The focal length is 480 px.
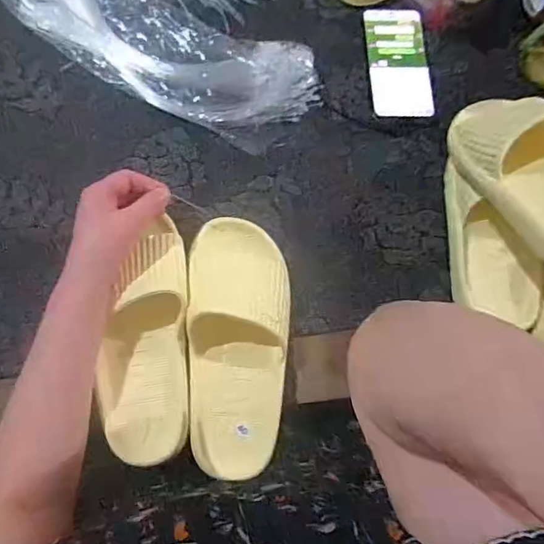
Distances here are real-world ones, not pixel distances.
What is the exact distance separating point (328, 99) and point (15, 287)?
1.403 ft

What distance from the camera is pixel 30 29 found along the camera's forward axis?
563mm

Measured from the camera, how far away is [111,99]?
0.55 meters

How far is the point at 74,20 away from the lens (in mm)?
570

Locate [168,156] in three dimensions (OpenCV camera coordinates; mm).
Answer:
(-123, -132, 550)

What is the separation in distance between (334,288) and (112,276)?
9.51 inches

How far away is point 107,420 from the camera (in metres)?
0.42

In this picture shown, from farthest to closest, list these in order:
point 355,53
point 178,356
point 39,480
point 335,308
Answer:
1. point 355,53
2. point 335,308
3. point 178,356
4. point 39,480

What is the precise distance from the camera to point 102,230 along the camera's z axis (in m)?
0.42

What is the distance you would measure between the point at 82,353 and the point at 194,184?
0.784 ft

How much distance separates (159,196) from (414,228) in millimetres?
295

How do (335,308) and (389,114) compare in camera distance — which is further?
(389,114)

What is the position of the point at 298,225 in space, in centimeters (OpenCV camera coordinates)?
(2.4, -5.0, 55.7)

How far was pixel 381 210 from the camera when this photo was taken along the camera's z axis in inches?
22.86

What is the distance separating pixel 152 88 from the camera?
1.861ft

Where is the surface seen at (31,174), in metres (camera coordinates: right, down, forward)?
(-0.275, -0.111, 0.511)

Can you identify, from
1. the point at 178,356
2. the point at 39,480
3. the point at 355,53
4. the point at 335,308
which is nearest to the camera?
the point at 39,480

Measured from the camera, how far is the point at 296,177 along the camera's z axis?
576 mm

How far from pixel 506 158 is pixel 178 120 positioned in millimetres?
341

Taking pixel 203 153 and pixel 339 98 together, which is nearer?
pixel 203 153

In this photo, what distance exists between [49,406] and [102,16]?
0.47 meters

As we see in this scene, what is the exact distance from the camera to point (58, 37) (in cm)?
56.4

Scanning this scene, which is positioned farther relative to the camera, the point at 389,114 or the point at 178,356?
the point at 389,114
